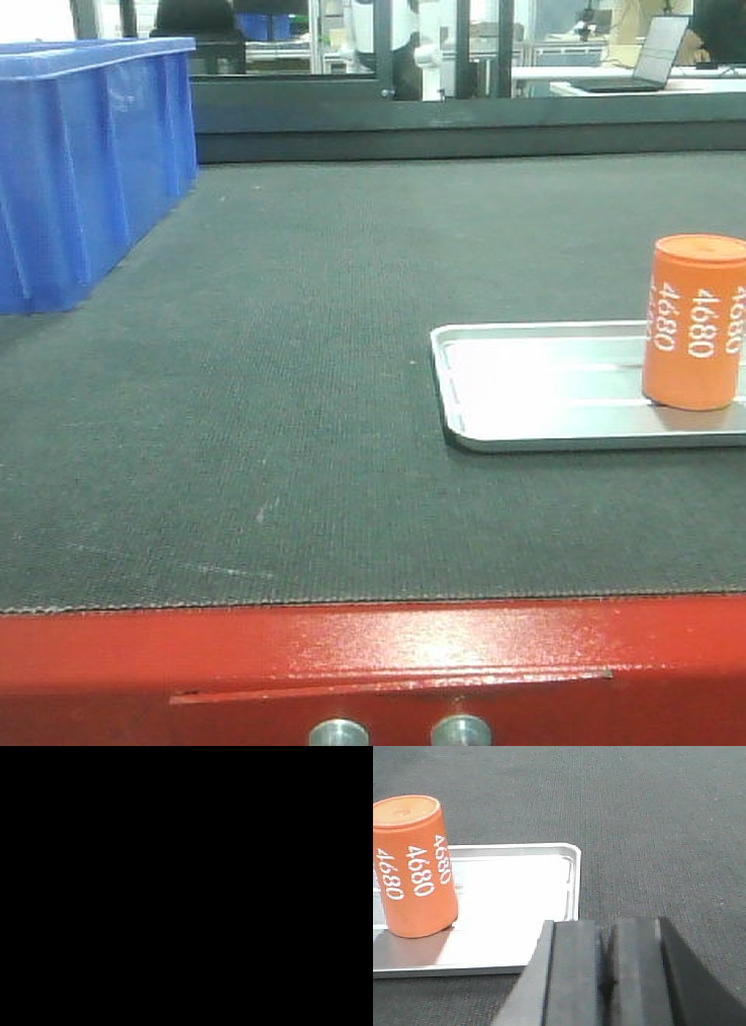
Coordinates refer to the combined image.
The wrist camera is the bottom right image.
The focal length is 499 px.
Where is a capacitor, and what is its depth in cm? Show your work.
Pixel: (409, 866)
Opposite edges: (397, 796), (431, 935)
Size in pixels = √((431 − 397)² + (935 − 796)²) = 143 px
Real size ≈ 9.2 cm
Depth = focal length × real size ÷ size in pixels = 499 × 9.2 ÷ 143 = 32.1 cm
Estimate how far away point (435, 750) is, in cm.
66.5
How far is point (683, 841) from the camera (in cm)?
43.5
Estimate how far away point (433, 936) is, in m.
0.323
